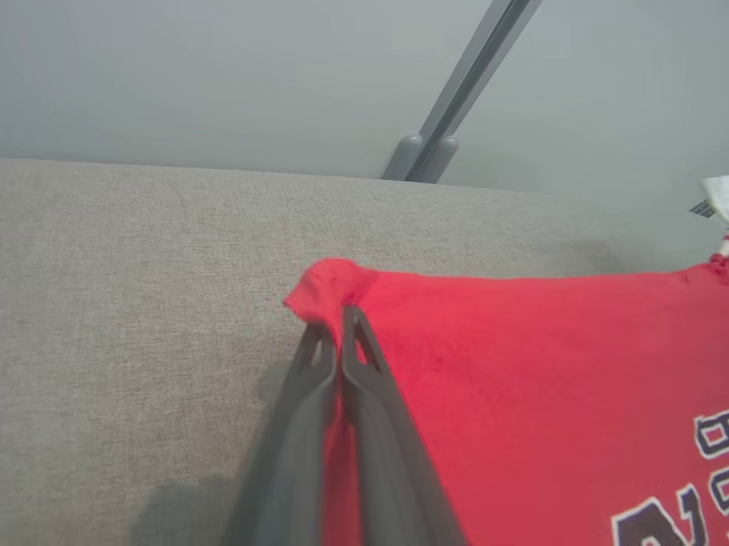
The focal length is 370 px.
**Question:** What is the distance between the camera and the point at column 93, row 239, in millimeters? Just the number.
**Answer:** 180

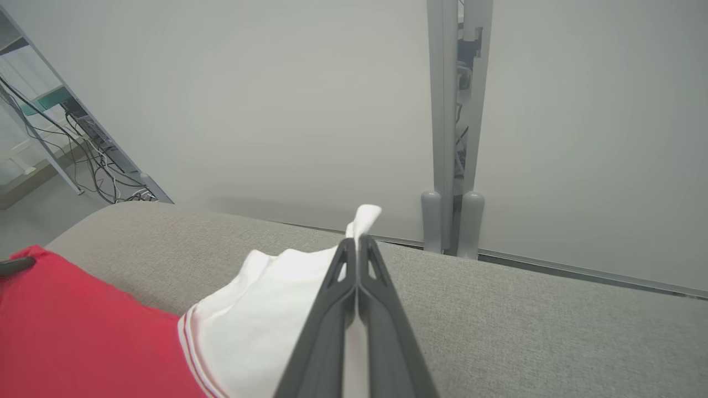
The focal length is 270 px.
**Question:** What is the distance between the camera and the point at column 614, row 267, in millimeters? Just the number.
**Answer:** 424

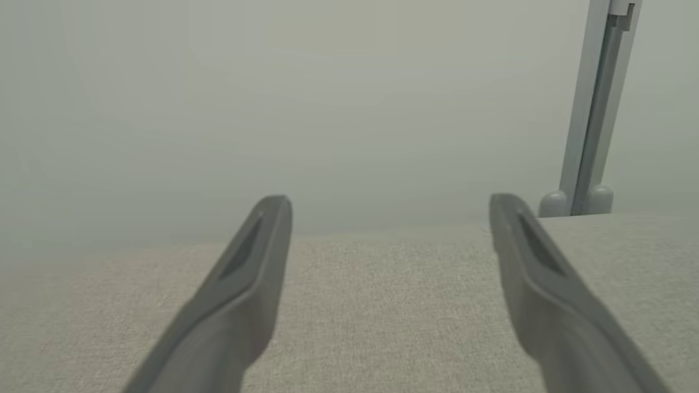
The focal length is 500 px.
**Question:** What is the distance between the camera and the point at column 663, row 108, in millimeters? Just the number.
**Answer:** 659

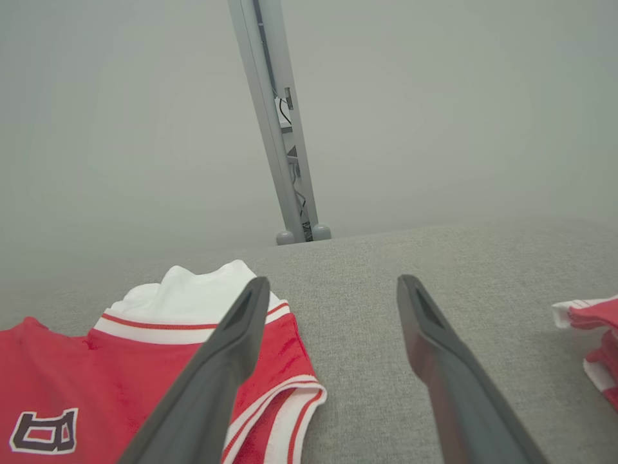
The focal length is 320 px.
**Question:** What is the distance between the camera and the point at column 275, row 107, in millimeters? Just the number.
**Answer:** 579

